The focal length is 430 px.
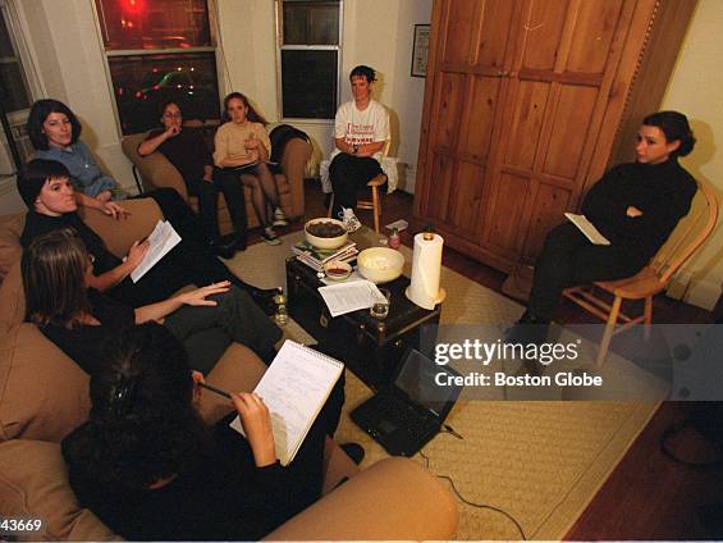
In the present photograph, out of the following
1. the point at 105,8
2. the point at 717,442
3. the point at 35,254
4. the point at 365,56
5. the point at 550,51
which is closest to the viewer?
the point at 35,254

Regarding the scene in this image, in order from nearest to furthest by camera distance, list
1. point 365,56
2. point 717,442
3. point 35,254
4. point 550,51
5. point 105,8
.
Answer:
point 35,254
point 717,442
point 550,51
point 105,8
point 365,56

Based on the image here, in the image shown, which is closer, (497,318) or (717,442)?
(717,442)

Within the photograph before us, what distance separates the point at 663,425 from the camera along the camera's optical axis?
1.99 m

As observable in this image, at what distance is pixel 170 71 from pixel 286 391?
3.69m

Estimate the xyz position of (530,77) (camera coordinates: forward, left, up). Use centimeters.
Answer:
(253, -97, 112)

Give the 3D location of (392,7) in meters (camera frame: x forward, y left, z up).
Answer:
(3.88, -0.27, 2.37)

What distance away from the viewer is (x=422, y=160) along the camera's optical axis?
328cm

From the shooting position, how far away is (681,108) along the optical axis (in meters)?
2.52

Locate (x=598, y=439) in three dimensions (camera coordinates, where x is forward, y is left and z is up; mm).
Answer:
(1909, -1027, -732)

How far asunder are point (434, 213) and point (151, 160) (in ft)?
7.10

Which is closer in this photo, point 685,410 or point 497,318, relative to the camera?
point 685,410

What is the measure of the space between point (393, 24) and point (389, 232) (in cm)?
195

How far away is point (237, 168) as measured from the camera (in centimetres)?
337

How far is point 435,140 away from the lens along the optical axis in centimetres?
315

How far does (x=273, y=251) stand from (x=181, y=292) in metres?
1.25

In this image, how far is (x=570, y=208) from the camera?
2.60m

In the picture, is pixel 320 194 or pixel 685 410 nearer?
pixel 685 410

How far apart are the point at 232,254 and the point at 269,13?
2542 millimetres

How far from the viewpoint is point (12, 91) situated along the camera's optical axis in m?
3.00

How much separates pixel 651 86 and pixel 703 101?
345mm

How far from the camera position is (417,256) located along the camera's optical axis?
1.85 m

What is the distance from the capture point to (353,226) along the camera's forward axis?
3.42 meters
